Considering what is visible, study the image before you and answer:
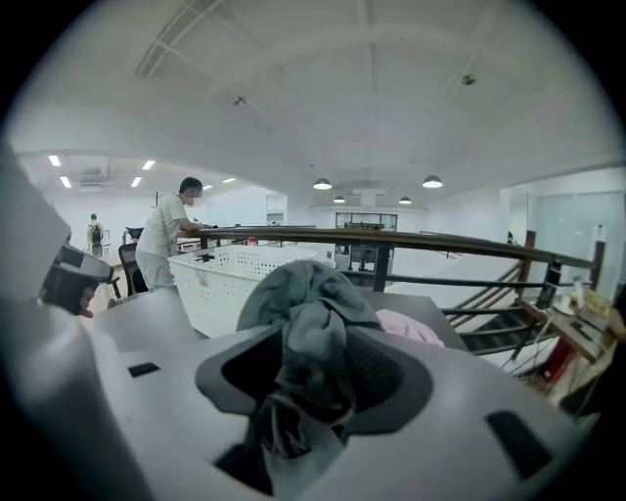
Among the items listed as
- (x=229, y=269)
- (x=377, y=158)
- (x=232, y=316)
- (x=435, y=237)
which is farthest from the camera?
(x=377, y=158)

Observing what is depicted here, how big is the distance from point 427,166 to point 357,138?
2552 mm

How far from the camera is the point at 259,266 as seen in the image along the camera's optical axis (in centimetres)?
49.4

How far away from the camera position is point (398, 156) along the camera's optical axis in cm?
358.5

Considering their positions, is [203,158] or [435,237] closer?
[435,237]

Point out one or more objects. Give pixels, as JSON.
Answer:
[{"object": "crumpled dark grey cloth", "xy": [313, 323]}]

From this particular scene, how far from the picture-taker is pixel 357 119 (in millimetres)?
2601

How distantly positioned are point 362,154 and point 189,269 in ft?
16.480

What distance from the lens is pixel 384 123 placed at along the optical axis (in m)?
2.556

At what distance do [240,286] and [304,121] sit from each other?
13.120 ft

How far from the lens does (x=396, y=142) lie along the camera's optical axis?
10.047 ft

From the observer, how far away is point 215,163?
2.363 m

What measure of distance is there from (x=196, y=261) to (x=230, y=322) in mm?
250

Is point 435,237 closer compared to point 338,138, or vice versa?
point 435,237

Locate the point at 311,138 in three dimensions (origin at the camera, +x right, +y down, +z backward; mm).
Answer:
(-67, -3048, -3337)

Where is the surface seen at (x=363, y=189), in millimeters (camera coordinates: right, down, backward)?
(2020, -2638, -5623)

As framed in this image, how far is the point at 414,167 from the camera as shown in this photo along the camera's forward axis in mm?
3905

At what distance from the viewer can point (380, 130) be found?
2805 millimetres
